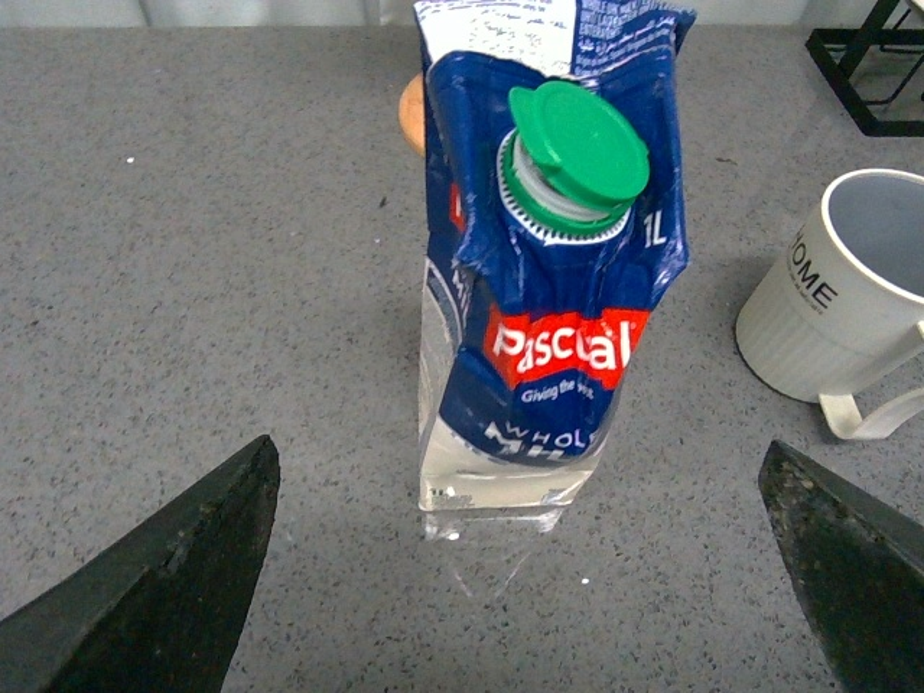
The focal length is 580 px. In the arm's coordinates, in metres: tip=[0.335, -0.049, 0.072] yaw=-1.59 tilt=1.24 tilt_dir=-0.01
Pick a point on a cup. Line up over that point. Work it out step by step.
Cup: at (832, 318)
Going straight down, the gripper lands at: (480, 683)
Gap right in the image ≈ 0.158 m
Gap up in the image ≈ 0.132 m
Image right, in the arm's axes = (cos(yaw), sin(yaw)) = (cos(-1.59), sin(-1.59)) = (-0.019, -1.000)
Image up, in the arm's axes = (-sin(yaw), cos(yaw)) = (1.000, -0.019)
Move = gap right × image right + gap up × image up = 0.158 × (-0.019, -1.000) + 0.132 × (1.000, -0.019) = (0.129, -0.161) m
New position = tip + move = (0.335, -0.049) + (0.129, -0.161) = (0.464, -0.210) m
Length of the move = √(0.129² + (-0.161)²) = 0.206 m
Lined up already (within 0.02 m)? 0.206 ≥ 0.02, so no
